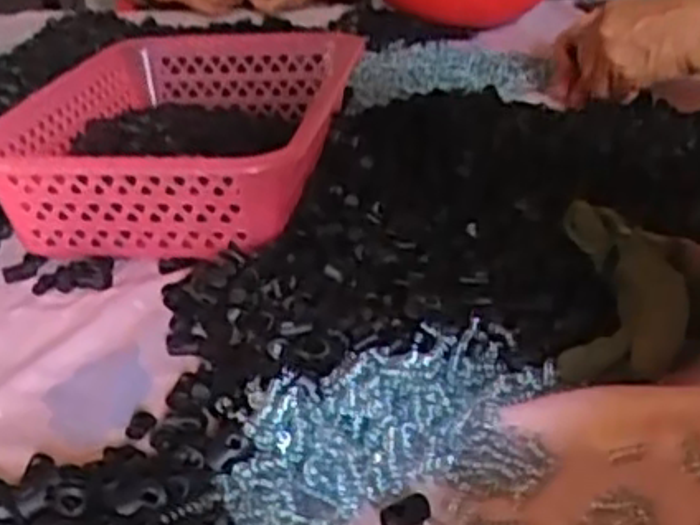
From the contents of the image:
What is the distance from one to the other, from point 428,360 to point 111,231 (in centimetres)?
23.3

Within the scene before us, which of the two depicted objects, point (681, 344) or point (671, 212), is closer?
point (681, 344)

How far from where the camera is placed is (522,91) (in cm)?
90.3

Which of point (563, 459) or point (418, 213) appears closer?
point (563, 459)

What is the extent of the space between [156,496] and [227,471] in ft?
0.114

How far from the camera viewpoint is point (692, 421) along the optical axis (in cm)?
41.7

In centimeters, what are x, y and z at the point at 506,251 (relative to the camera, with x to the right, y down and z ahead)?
(9.1, -0.6, 56.0)

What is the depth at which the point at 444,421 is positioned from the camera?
433mm

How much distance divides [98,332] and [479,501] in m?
0.246

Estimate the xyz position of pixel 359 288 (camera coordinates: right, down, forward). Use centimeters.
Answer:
(0.5, 1.4, 53.0)

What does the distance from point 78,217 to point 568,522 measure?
35.1cm

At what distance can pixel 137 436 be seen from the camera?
1.476 feet

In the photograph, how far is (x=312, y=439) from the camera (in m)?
0.415

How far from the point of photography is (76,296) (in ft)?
1.888

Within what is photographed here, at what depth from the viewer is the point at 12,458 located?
0.446 meters

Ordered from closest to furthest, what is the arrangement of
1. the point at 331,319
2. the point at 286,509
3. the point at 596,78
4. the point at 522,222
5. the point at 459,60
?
the point at 286,509 < the point at 331,319 < the point at 522,222 < the point at 596,78 < the point at 459,60

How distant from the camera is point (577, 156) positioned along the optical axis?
26.04 inches

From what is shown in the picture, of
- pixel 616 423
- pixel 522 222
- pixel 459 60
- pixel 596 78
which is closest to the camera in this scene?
pixel 616 423

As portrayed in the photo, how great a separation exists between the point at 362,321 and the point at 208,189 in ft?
0.456

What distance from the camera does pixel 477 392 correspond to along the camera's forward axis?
45.2 centimetres

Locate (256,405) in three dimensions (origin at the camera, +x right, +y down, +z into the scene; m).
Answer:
(-0.041, 0.063, 0.426)

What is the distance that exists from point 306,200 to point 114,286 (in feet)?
0.436

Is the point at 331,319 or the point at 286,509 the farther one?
the point at 331,319
